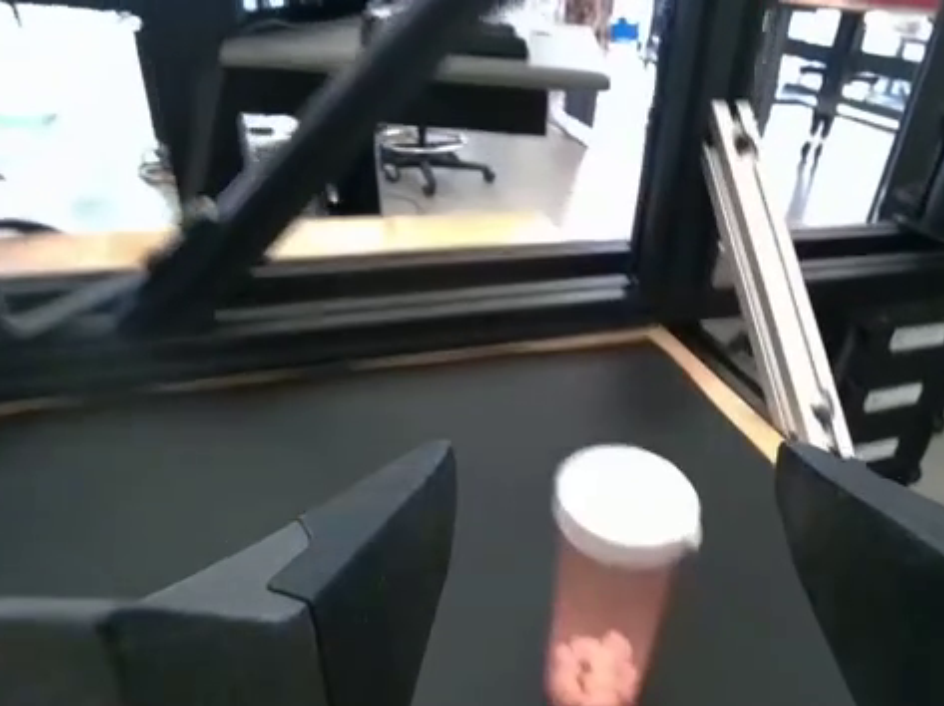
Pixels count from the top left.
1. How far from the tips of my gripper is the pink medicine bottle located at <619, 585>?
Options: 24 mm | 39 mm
24 mm
